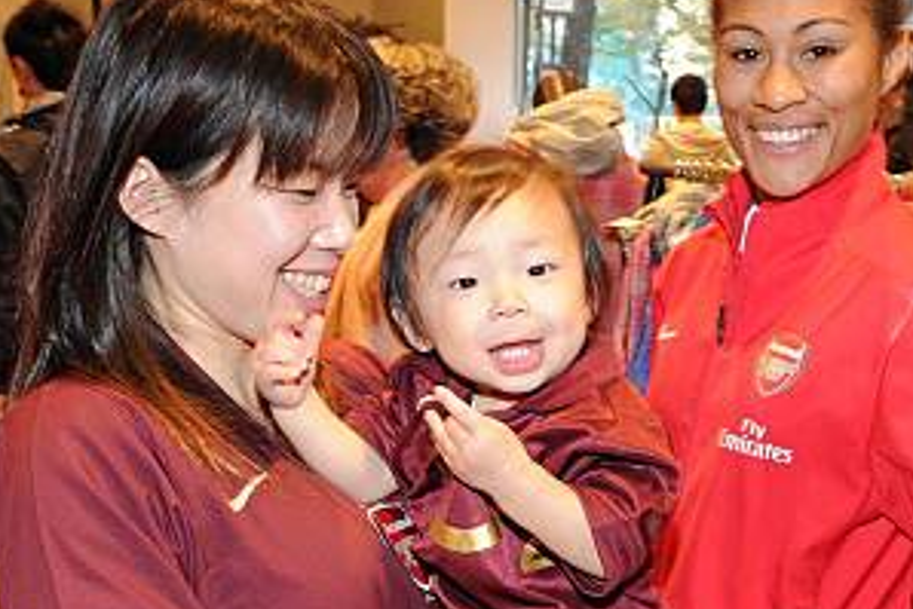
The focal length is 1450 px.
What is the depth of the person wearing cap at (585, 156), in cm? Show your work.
Edge pixels: (527, 109), (635, 212)
True size ~ 32.3 cm
Apparent size = sqrt((635 - 527)**2 + (212 - 109)**2) = 149 px
Distance from the camera = focal length * true size / apparent size = 1450 * 32.3 / 149 = 314.3 cm
